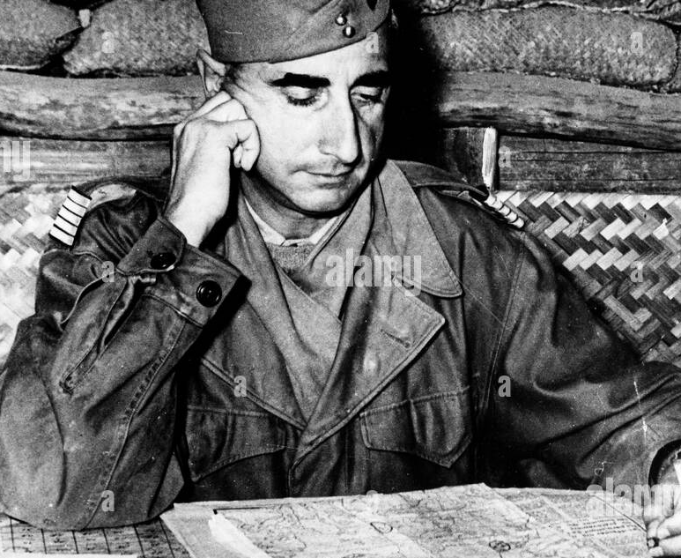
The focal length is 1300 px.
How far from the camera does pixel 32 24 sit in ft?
7.76

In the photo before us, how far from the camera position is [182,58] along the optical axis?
244cm

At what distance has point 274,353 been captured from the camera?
2179mm

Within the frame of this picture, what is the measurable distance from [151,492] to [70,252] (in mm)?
418

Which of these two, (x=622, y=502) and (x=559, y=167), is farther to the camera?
(x=559, y=167)

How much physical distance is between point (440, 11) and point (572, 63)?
284 mm

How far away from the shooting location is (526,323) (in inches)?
89.2

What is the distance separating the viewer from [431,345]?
2.26m

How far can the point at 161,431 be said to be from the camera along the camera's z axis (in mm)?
1964

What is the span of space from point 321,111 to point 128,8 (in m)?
0.53

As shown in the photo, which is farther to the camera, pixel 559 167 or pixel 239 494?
pixel 559 167

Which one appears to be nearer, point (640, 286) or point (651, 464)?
point (651, 464)

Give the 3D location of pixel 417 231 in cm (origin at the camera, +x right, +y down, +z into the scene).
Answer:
(13, -8, 228)

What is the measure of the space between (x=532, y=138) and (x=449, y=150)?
0.57 feet

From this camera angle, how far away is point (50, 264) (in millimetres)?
2033

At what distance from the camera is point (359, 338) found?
2189 millimetres

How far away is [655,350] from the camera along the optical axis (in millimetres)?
2653

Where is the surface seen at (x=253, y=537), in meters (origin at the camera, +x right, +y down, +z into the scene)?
(-0.11, 0.34, 1.71)

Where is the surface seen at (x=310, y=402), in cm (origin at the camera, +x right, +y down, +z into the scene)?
(-5, 21, 217)

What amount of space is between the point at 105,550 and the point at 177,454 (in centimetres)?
42

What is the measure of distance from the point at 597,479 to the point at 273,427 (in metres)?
0.54
